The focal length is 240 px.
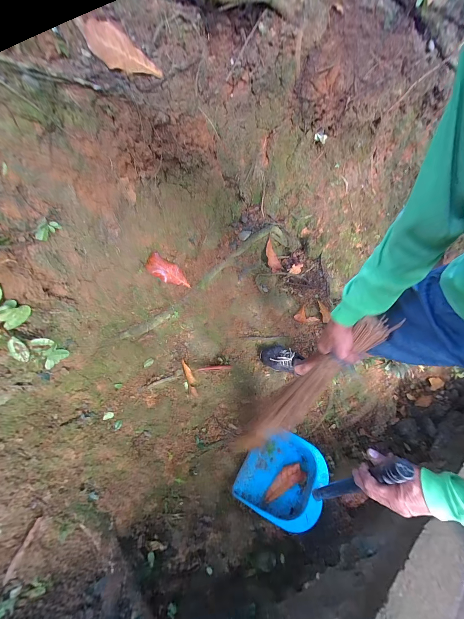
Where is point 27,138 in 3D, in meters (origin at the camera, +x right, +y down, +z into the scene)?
(-0.470, -0.393, 0.541)

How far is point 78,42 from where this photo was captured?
609 millimetres

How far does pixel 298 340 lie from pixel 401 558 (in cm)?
76.2

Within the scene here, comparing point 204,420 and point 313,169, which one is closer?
point 204,420

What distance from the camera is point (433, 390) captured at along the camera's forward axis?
1.765 meters

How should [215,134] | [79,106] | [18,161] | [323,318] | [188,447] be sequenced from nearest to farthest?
[18,161] → [79,106] → [188,447] → [215,134] → [323,318]

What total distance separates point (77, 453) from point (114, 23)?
1.186 meters

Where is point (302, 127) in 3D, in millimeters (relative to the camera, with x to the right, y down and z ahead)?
(358, -925, 1197)

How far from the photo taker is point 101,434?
0.757 meters

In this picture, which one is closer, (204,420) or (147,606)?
(147,606)

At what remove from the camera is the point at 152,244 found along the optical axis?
0.965 meters

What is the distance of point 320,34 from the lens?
1.052 m

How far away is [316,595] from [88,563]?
2.054ft

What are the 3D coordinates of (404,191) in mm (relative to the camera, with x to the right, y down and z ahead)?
(1184, -812, 1622)

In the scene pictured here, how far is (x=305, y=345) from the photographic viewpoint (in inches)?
46.23

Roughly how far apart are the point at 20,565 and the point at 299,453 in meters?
0.874

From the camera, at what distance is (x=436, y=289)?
1.546 feet

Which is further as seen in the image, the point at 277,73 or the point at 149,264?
the point at 277,73

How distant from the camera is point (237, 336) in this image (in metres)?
1.111

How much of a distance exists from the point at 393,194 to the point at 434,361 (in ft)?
5.145

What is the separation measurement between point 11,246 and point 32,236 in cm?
5.0

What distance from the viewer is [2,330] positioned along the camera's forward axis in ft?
1.664

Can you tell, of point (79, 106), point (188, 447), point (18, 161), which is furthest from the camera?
point (188, 447)
